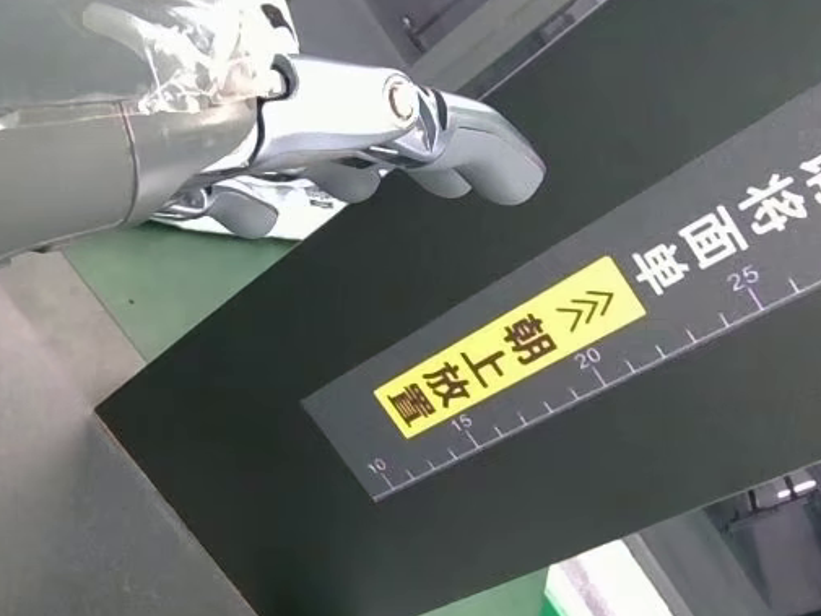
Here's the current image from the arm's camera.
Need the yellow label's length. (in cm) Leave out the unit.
8.2

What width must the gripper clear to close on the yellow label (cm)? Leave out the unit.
1.9

